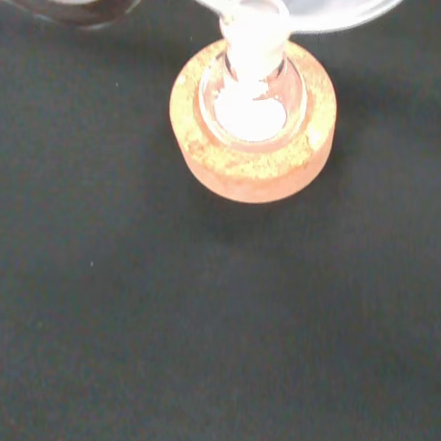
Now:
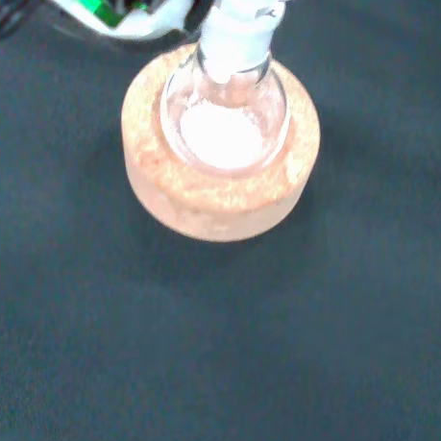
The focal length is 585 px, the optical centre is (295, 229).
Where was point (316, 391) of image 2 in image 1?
[355, 317]
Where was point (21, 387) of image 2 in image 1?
[127, 333]
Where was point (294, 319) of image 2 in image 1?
[332, 260]
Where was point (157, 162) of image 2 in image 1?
[202, 148]
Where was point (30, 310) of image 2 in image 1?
[125, 275]
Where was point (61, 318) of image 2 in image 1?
[149, 279]
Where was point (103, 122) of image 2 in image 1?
[158, 115]
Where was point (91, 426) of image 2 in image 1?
[182, 357]
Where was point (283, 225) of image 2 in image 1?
[316, 181]
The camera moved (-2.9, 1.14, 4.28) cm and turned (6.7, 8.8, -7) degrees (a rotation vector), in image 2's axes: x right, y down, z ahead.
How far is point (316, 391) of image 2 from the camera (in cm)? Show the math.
Match in image 1: (355, 317)
Lens distortion: small
Corrected for the turn = (355, 317) rotated by (-6.7, -8.8, 7) degrees = (250, 390)
Disparity in x = 250 - 316 = -66 px
Pixels from centre = 250 - 295 = -45 px
Depth = (focal length * move right - pixels from centre * move ahead) / disparity = (585 * (-2.9) - (-45) * 4.28) / (-66) = (-1696.5 - (-192.6)) / (-66) = -1503.9 / (-66) = 22.8 cm
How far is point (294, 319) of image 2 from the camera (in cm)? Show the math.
Match in image 1: (332, 260)
Lens distortion: small
Corrected for the turn = (332, 260) rotated by (-6.7, -8.8, 7) degrees = (234, 328)
Disparity in x = 234 - 294 = -60 px
Pixels from centre = 234 - 295 = -61 px
Depth = (focal length * move right - pixels from centre * move ahead) / disparity = (585 * (-2.9) - (-61) * 4.28) / (-60) = (-1696.5 - (-261.08)) / (-60) = -1435.42 / (-60) = 23.9 cm
